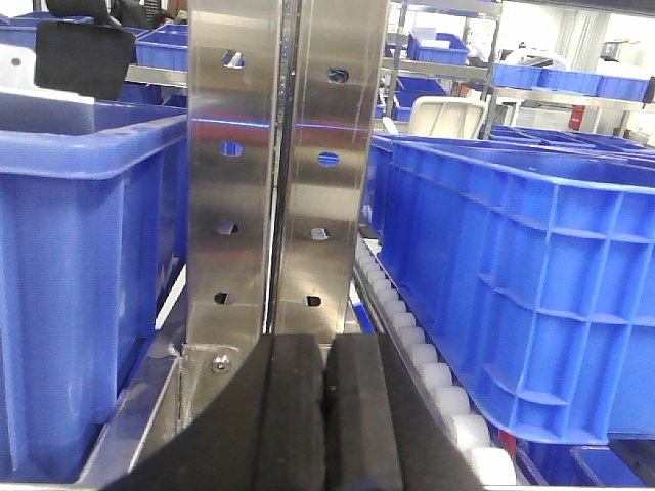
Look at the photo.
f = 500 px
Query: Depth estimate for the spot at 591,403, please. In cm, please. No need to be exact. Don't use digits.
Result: Thirty-one centimetres.
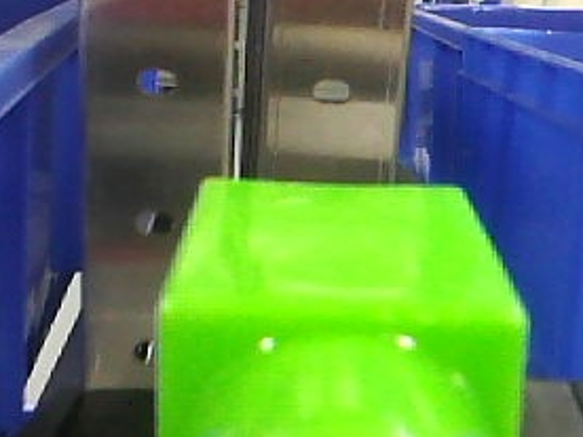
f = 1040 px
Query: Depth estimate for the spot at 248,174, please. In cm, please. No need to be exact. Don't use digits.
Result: Thirty-five centimetres.
